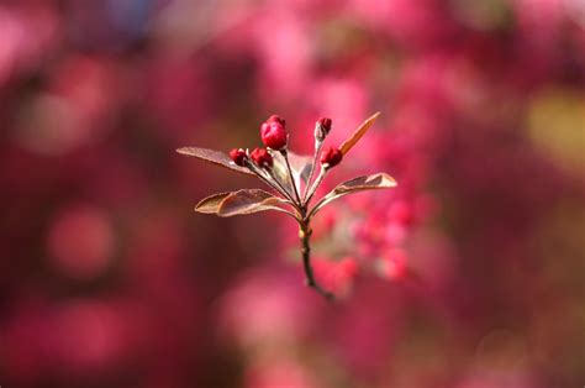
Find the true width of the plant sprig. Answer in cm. 7.6
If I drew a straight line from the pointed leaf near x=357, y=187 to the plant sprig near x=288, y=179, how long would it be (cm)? 3.7
